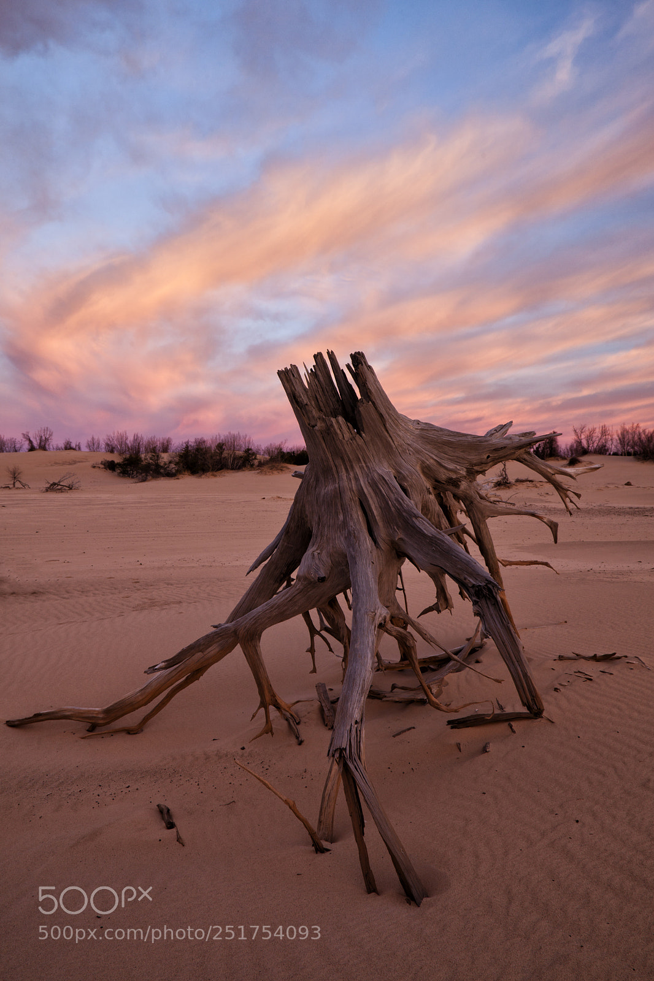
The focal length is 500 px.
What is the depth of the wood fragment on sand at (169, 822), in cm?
272.5
